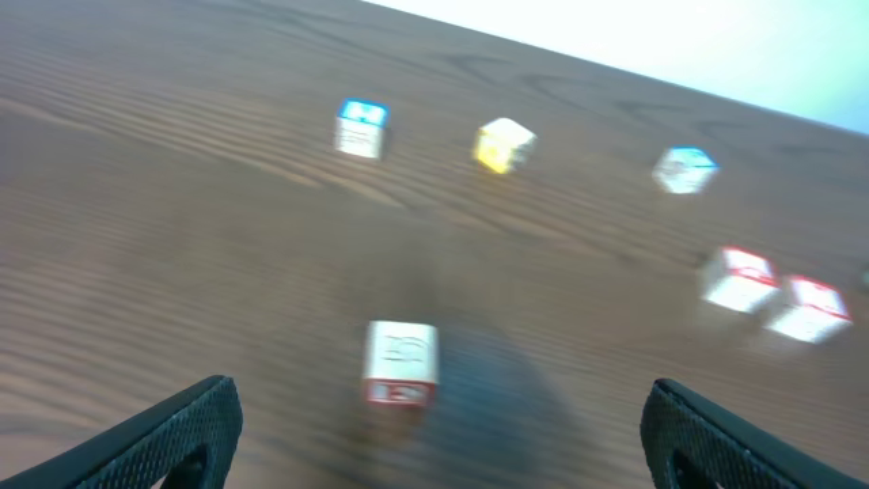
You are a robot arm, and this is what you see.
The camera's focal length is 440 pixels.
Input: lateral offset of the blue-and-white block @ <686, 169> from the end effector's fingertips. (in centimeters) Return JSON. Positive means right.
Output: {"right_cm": 21.4}
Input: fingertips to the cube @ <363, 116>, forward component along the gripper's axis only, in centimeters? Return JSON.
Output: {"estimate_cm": 26.1}
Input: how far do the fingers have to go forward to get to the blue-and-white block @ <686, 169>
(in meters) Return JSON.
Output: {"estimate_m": 0.297}
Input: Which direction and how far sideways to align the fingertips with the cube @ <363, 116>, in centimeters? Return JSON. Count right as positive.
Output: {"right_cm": -5.4}
